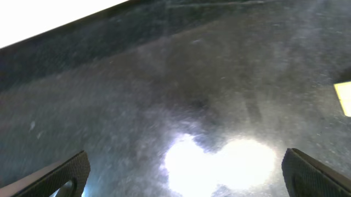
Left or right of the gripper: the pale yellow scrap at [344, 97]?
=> I'm going with right.
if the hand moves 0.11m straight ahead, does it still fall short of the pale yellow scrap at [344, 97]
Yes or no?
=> Yes.
